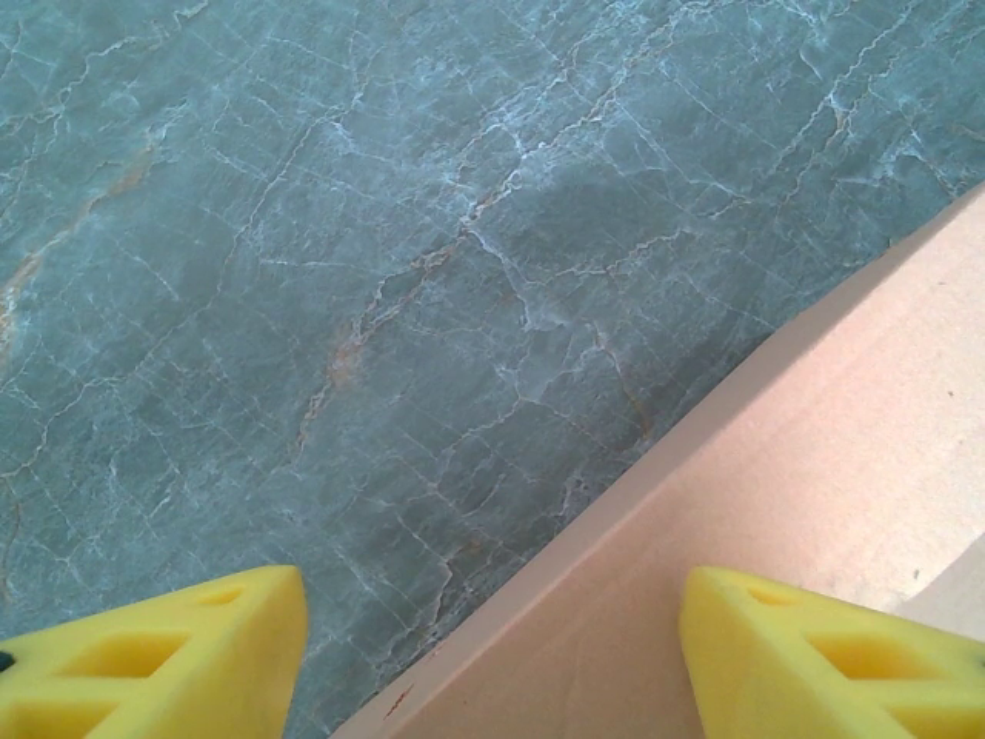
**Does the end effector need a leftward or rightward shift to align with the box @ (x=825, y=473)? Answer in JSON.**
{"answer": "right"}

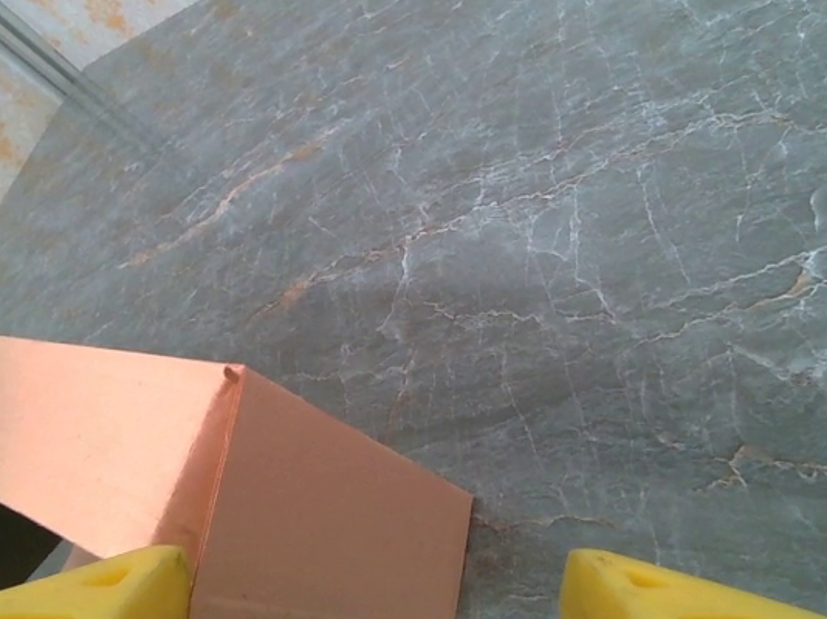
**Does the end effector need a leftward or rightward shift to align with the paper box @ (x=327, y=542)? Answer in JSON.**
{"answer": "left"}

